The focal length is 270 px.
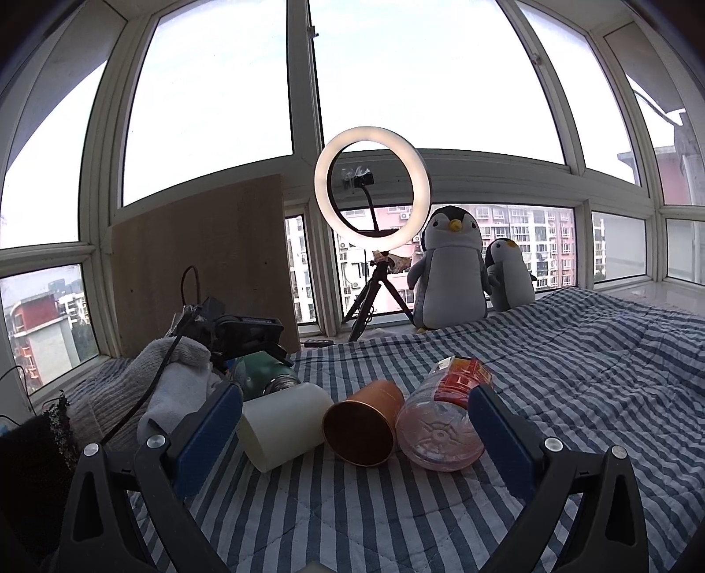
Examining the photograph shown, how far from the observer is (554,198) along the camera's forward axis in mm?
636

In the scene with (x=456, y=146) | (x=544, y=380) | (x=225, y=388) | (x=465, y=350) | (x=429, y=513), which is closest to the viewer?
(x=225, y=388)

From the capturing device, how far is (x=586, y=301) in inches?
18.58

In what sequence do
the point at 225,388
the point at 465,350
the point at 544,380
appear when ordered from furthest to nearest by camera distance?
the point at 465,350, the point at 544,380, the point at 225,388

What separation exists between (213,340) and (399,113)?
704 millimetres

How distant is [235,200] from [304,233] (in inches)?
7.56

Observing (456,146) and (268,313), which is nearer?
(268,313)

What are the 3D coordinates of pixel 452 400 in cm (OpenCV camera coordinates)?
(7.7, 7.4, 19.2)

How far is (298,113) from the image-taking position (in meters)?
0.56

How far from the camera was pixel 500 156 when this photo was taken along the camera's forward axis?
2.015 ft

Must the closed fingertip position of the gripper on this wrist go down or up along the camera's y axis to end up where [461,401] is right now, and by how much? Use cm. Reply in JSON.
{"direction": "down", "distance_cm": 3.9}

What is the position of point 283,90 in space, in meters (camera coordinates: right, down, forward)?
(-0.191, -0.588, 0.553)

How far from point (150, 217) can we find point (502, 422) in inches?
31.46

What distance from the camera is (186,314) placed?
0.775 ft

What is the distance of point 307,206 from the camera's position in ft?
2.02

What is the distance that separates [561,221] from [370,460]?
0.96 meters

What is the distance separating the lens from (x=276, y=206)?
561 millimetres

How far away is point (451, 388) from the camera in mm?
206

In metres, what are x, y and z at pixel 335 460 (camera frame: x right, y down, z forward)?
(-0.019, 0.159, 0.245)

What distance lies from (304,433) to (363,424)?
6.2 cm

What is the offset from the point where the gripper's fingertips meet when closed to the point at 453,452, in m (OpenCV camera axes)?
(0.083, 0.088, 0.067)

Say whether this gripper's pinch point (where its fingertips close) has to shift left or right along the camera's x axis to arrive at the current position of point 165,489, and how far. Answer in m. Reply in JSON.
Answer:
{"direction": "left", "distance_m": 0.047}

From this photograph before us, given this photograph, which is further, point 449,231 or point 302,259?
point 302,259

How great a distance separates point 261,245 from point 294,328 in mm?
198

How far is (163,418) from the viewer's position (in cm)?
15.0

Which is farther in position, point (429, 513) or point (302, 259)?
point (302, 259)

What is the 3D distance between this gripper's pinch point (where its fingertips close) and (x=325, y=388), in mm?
290
